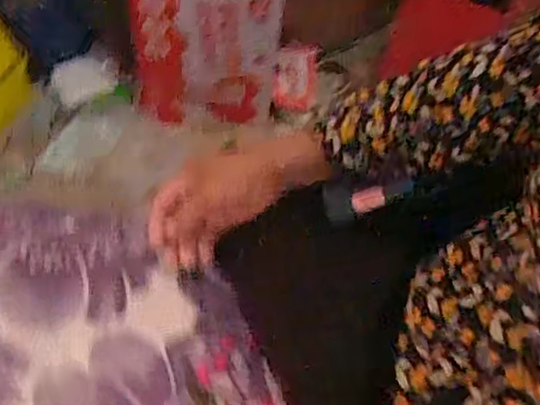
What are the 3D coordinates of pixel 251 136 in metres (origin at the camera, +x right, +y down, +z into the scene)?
(-0.039, -0.122, 1.185)

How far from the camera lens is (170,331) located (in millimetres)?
543

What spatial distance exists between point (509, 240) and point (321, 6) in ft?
2.556

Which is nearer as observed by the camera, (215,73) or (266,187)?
(266,187)

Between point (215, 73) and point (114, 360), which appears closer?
point (114, 360)

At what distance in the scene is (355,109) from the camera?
1.616ft

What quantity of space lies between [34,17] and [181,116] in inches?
12.12

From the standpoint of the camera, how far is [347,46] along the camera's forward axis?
1.178m

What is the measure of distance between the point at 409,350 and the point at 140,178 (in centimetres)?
80.2

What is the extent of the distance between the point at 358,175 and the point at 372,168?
0.038 feet

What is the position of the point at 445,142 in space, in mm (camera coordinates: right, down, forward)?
(123, -43, 480)

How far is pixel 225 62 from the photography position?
107.4cm

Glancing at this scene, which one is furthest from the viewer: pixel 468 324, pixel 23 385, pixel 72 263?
pixel 72 263

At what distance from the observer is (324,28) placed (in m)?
1.174

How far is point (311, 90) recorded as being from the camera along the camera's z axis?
1.189 meters

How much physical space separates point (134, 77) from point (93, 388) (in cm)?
71.6

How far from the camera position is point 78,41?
112.0 centimetres

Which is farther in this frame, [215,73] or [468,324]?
[215,73]

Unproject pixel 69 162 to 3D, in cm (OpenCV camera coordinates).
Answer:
(-35.4, -7.0, 107.8)

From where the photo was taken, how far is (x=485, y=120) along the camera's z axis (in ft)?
1.519

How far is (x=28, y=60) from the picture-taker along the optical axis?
1148 millimetres

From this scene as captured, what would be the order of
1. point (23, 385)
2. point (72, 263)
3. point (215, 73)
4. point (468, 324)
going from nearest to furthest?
point (468, 324) < point (23, 385) < point (72, 263) < point (215, 73)

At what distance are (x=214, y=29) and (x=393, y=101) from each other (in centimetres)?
57.2
